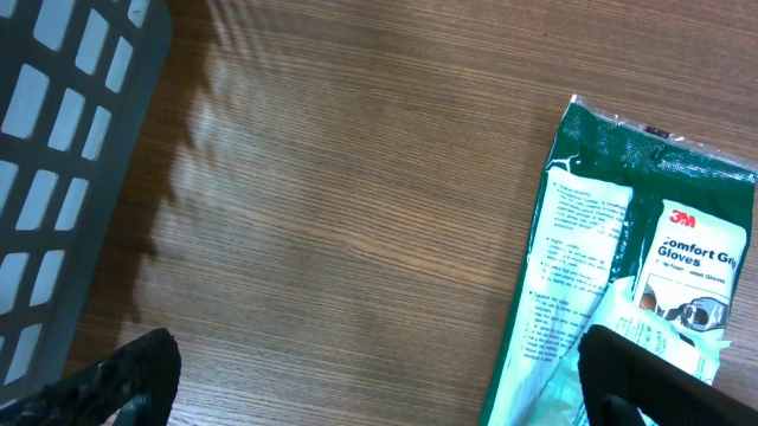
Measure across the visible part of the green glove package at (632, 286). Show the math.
Actual span ~ 12.9 cm
Opposite edges: (523, 259), (728, 311)
Span in pixels = sqrt((728 - 523)**2 + (311 - 259)**2) = 211 px
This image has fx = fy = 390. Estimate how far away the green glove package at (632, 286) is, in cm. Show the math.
Depth = focal length * actual span / span in pixels = 390 * 12.9 / 211 = 23.8 cm
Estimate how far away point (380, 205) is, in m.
0.242
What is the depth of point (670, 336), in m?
0.214
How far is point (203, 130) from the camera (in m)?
0.243
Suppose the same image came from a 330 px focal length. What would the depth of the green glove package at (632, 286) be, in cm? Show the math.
Depth = focal length * actual span / span in pixels = 330 * 12.9 / 211 = 20.2 cm
